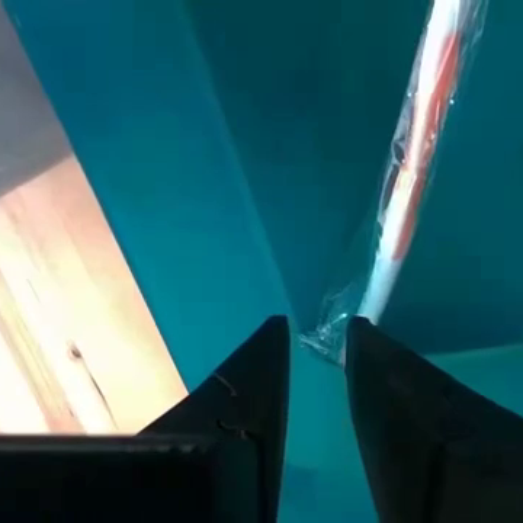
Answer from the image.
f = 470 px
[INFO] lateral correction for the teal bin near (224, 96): left
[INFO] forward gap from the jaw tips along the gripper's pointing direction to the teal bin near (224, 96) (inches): 3
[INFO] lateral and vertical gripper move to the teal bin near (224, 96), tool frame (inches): 1 to the left, 2 up
